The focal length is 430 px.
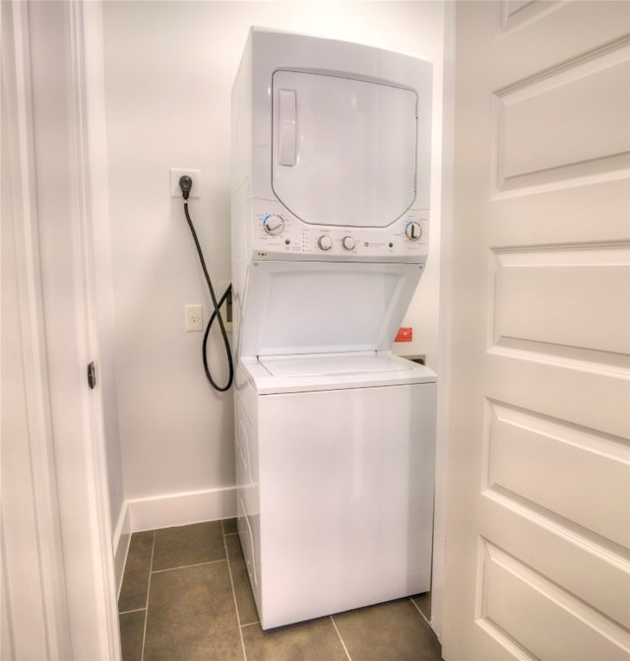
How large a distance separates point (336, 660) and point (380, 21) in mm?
2575

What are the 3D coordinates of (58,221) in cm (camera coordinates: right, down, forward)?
(-50, -21, 84)

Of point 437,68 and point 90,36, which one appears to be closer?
point 90,36

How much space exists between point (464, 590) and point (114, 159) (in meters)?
1.99

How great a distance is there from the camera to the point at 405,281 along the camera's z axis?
1565 millimetres

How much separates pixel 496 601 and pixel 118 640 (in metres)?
0.94

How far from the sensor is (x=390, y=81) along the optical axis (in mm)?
1384

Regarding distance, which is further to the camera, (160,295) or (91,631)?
(160,295)

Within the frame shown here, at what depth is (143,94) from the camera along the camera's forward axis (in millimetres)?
1772

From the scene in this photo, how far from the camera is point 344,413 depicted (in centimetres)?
136

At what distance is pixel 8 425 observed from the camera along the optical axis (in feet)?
2.66

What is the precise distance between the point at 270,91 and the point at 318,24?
3.13 ft

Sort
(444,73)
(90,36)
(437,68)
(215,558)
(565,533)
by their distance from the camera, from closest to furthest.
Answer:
(565,533) → (444,73) → (90,36) → (215,558) → (437,68)

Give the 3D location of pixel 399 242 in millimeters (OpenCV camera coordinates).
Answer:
(288, -300, 1466)

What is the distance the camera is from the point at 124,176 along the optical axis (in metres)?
1.79

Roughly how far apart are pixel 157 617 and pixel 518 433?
1319mm

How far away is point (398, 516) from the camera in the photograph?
4.77 ft

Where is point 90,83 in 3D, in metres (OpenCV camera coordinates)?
(-0.73, -0.80, 1.39)

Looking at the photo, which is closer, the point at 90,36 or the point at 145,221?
the point at 90,36

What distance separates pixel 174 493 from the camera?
6.49 feet

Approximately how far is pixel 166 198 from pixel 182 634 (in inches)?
64.1

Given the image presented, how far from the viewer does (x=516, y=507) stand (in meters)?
1.05

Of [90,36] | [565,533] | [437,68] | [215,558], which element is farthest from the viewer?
[437,68]
